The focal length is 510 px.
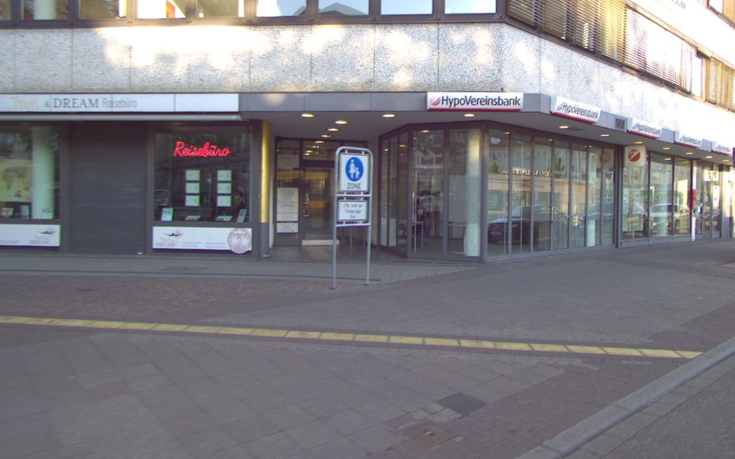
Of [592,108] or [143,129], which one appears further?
[143,129]

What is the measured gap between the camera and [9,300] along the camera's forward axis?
680 cm

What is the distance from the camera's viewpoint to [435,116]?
10896 mm

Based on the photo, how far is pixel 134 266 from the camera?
10053mm

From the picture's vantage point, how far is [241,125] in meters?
11.9

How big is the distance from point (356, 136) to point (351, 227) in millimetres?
3699

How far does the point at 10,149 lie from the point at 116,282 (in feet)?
26.1

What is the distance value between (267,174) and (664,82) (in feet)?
40.7

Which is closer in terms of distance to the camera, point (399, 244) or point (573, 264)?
point (573, 264)

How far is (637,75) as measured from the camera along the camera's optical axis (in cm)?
1427

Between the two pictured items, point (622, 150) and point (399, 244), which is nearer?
point (399, 244)

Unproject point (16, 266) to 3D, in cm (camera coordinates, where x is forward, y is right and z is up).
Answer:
(1000, -681, -69)

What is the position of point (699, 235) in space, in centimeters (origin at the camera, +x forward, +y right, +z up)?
(1930, 1261, -20)

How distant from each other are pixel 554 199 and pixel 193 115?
29.9 feet

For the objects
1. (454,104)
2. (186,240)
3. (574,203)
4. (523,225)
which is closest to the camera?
(454,104)

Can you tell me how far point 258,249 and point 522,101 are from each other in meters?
6.36

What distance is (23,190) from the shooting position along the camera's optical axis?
1245cm

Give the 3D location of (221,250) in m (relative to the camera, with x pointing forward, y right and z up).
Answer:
(11.50, -3.26, -0.45)

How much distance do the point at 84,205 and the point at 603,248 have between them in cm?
1343

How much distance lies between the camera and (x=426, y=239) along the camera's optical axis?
17.0 meters

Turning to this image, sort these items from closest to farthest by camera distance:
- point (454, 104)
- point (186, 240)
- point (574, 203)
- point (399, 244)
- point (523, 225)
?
1. point (454, 104)
2. point (186, 240)
3. point (399, 244)
4. point (574, 203)
5. point (523, 225)

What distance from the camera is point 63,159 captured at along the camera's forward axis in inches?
461

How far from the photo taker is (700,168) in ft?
62.8
